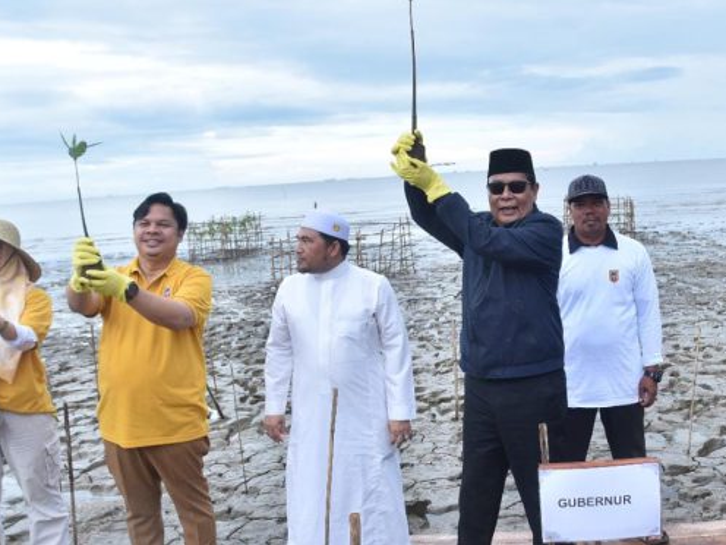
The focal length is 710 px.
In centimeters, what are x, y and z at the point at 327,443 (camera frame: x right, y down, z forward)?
(-16, 78, 328)

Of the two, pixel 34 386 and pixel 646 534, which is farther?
pixel 34 386

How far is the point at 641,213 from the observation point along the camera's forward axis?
42.0 metres

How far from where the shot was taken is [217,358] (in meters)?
11.0

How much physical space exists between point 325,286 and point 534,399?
108cm

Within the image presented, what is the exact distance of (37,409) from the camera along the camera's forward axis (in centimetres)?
357

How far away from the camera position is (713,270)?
1682cm

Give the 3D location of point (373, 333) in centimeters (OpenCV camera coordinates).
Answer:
(5, 28, 334)

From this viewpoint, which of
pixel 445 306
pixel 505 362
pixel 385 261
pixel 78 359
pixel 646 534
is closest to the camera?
pixel 646 534

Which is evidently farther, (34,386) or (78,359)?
(78,359)

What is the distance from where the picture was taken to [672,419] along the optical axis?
6622 millimetres

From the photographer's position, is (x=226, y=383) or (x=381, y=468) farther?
(x=226, y=383)

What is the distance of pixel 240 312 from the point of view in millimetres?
15327

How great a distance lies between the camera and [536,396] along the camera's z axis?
2.94 m

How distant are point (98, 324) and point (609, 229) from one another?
13.0 meters

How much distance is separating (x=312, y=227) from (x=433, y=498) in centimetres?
289

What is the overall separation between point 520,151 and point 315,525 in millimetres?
1895

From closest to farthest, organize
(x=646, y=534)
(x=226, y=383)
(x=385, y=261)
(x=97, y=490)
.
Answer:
(x=646, y=534), (x=97, y=490), (x=226, y=383), (x=385, y=261)

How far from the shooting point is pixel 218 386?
9.33 meters

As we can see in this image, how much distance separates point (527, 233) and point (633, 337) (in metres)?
1.25

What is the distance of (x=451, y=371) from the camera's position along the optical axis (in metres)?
9.17

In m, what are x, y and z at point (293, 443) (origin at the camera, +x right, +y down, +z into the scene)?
(-0.32, 0.79, 3.33)

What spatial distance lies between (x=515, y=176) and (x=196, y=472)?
1.97 meters
